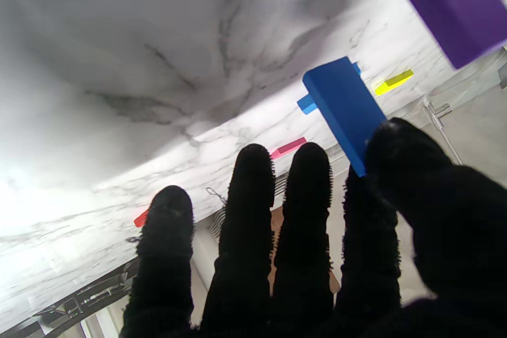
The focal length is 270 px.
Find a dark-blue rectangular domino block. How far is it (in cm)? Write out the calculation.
Location: (344, 113)
Edge pixels: (329, 127), (374, 99)
Apparent size = sqrt((374 - 329)**2 + (127 - 99)**2) = 53 px
Physical size ~ 1.9 cm
Depth = focal length * physical size / apparent size = 270 * 1.9 / 53 = 9.7 cm
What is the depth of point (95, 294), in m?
0.545
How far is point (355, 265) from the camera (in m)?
0.102
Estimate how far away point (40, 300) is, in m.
0.348
